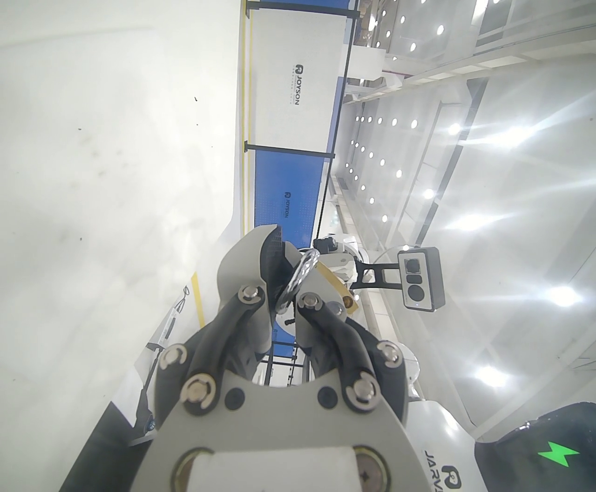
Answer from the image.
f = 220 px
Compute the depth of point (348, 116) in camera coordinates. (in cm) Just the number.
737.9

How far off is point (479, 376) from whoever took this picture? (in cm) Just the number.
361.1

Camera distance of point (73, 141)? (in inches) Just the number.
6.4

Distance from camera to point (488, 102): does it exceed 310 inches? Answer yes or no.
no

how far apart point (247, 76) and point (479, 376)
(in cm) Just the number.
585.6

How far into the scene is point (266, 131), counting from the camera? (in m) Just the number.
2.955

